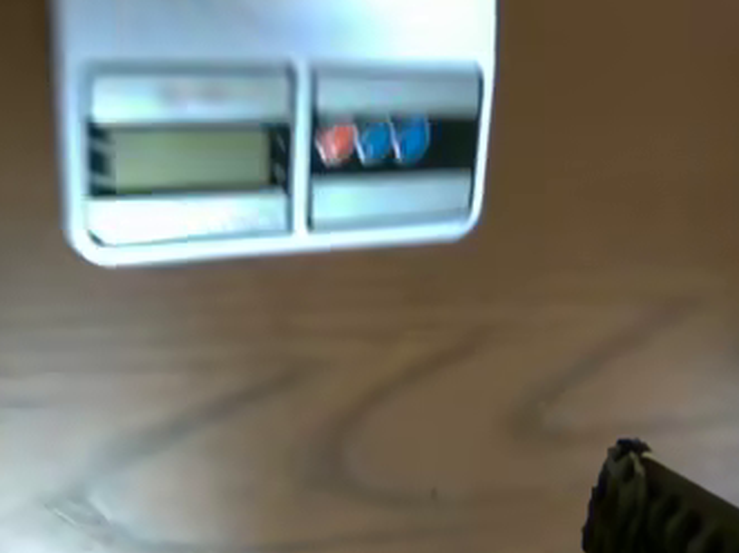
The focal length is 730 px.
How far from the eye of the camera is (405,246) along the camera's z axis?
293 mm

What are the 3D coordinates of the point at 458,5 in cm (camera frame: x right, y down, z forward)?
(3.1, -9.7, 26.1)

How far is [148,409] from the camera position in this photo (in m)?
0.25

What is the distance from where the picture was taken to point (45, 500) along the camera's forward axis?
23.9cm

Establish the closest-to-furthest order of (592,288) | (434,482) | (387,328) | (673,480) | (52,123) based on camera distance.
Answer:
(673,480) < (52,123) < (387,328) < (434,482) < (592,288)

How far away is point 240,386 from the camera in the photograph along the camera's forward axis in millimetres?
268

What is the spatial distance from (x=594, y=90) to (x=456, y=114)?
0.294 feet

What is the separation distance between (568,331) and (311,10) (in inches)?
7.44

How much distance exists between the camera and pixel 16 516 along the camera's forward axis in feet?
0.77

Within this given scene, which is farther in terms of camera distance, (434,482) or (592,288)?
(592,288)

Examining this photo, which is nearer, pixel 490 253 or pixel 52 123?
pixel 52 123

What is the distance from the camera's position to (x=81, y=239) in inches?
8.51

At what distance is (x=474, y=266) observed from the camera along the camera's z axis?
1.021ft

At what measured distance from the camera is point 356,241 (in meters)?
0.27

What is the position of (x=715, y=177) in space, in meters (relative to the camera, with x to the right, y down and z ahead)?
(0.164, -0.049, 0.373)

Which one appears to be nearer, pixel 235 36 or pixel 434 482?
pixel 235 36

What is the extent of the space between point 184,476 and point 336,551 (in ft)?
0.25

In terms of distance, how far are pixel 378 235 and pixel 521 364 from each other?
0.339 feet

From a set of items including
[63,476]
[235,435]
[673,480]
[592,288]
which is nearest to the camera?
[673,480]

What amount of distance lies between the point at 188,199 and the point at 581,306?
19.4 centimetres

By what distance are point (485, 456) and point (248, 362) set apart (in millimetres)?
122

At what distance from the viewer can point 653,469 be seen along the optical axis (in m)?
0.10

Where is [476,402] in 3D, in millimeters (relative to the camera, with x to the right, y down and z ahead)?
(44, 54, 324)
